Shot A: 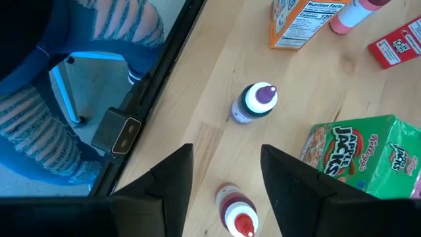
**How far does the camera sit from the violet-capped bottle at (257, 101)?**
approx. 19.5 cm

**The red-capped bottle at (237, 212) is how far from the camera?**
approx. 18.1 cm

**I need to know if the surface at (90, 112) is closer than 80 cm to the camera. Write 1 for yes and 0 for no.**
0

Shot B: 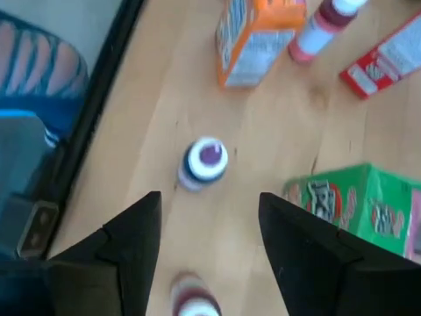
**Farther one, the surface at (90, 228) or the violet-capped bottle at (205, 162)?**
the surface at (90, 228)

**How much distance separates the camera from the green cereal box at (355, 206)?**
approx. 19.7 cm

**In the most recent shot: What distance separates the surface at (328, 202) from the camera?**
approx. 22.6 cm

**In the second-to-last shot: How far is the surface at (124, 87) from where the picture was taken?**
approx. 109.1 cm

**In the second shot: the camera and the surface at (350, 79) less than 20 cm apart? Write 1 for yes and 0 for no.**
0

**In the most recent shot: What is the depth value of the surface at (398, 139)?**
approx. 34.8 cm

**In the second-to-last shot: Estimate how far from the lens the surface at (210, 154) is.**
approx. 28.2 cm

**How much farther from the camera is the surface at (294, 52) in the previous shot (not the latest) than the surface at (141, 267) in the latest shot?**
23.2 cm

